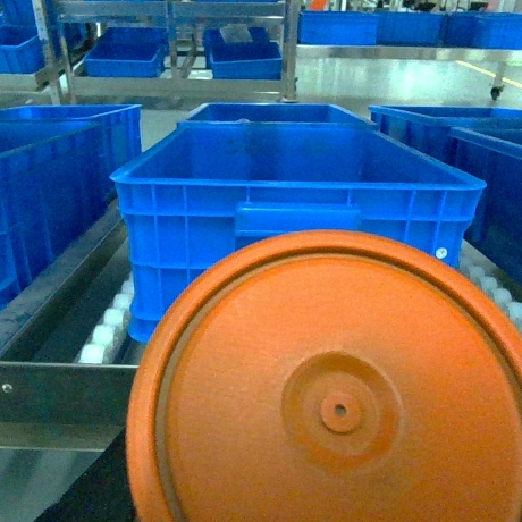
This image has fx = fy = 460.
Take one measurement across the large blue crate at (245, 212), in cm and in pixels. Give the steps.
Real size ≈ 32.5 cm
Edges: (129, 241), (441, 164)
Apparent size = √((441 - 129)² + (241 - 164)²) = 321 px
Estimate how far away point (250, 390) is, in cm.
8.2
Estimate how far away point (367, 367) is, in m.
0.082
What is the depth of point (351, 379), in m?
0.083
